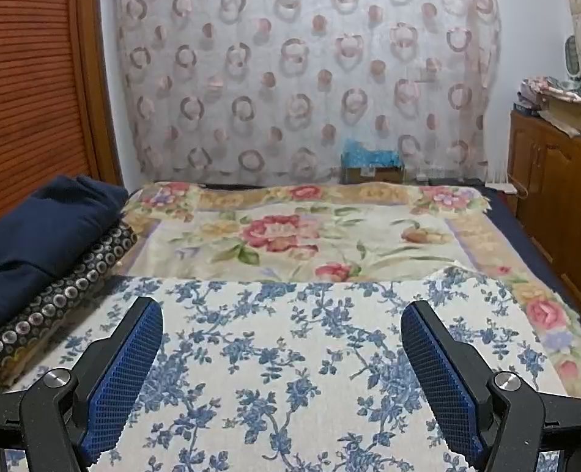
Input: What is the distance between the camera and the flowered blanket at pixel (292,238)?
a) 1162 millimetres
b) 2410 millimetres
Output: a
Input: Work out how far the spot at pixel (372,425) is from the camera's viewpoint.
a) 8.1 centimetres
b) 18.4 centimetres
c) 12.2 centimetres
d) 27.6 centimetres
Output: d
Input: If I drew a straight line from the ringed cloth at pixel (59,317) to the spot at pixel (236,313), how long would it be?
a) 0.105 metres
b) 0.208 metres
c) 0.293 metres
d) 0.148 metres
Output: b
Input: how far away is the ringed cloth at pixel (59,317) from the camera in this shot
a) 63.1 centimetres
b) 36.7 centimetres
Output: b
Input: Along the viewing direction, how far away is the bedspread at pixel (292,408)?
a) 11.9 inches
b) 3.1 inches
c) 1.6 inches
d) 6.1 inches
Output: a
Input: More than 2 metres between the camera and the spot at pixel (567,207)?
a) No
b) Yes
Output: a
